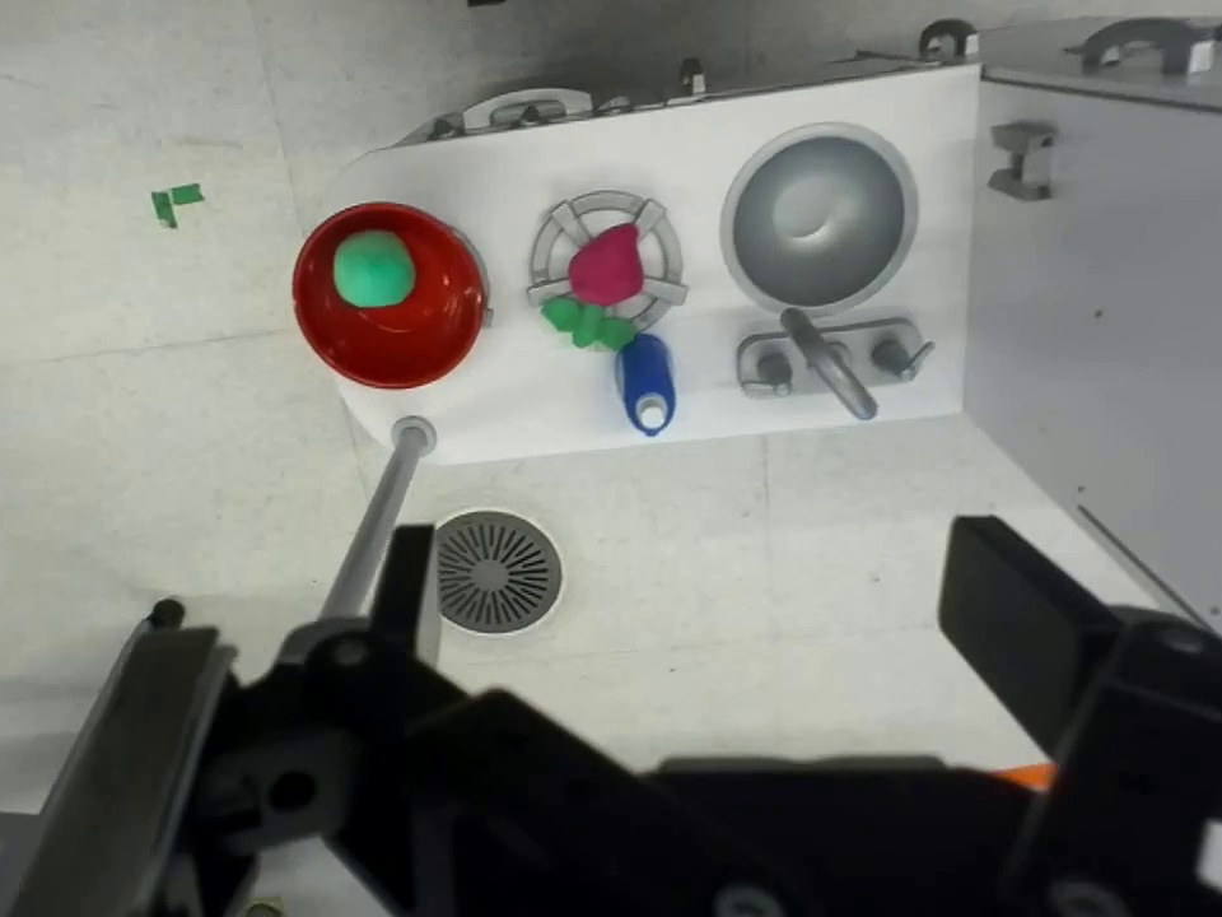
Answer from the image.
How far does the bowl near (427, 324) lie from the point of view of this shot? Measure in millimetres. 813mm.
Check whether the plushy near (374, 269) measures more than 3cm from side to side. Yep.
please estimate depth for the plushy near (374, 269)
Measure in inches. 29.4in.
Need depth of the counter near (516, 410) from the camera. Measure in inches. 34.2in.
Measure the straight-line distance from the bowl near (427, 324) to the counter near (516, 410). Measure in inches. 4.7in.
